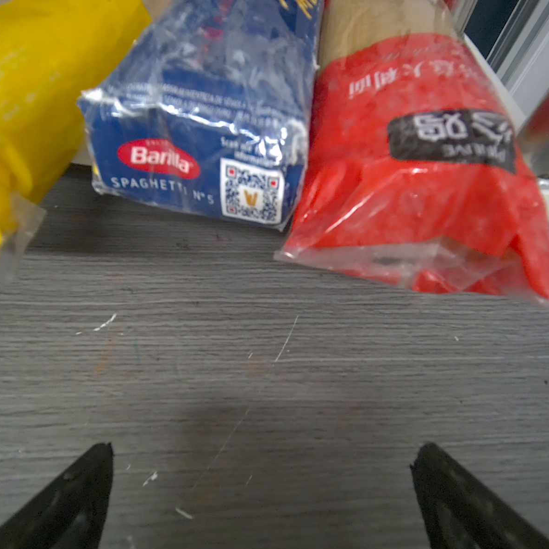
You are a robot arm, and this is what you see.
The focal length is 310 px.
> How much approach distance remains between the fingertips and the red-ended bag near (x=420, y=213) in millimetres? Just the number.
19
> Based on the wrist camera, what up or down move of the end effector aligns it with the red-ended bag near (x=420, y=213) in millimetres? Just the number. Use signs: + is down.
-66
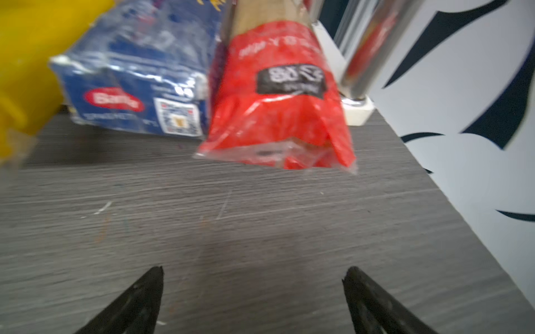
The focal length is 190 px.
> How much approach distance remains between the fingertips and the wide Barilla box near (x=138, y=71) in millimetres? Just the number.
30
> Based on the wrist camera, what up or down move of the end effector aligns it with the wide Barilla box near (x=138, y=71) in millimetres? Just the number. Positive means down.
-86
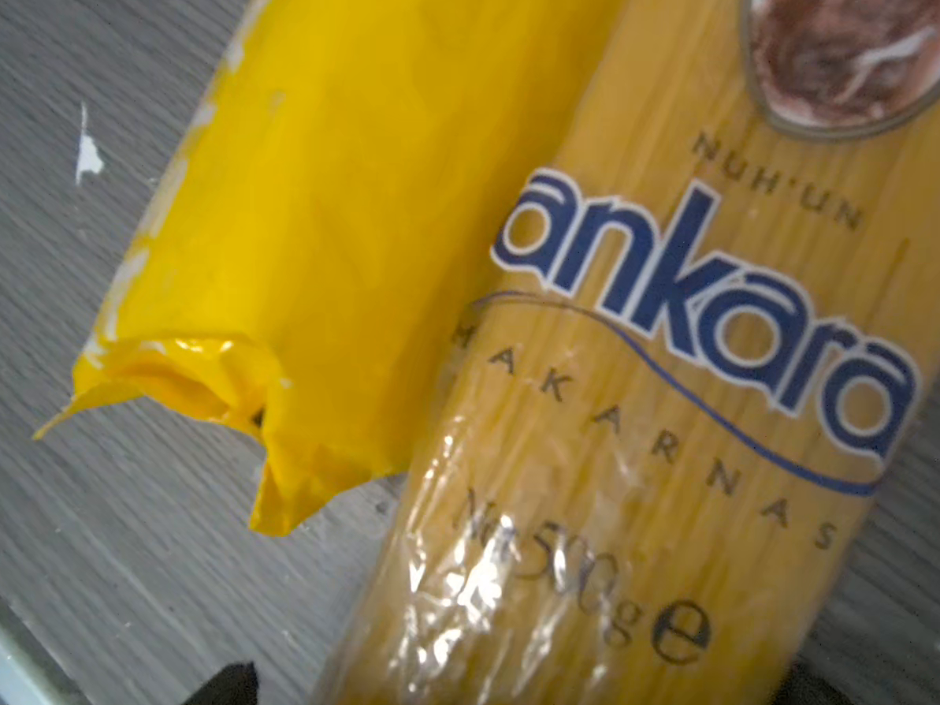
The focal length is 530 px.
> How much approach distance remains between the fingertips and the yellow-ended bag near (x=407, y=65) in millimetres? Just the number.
32
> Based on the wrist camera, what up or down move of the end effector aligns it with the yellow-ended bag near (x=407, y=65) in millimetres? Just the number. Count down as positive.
-92
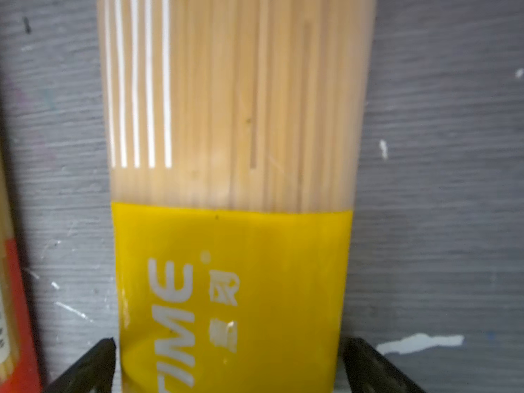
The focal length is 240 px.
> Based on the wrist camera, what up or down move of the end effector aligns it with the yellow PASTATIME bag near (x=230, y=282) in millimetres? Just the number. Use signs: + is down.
-41
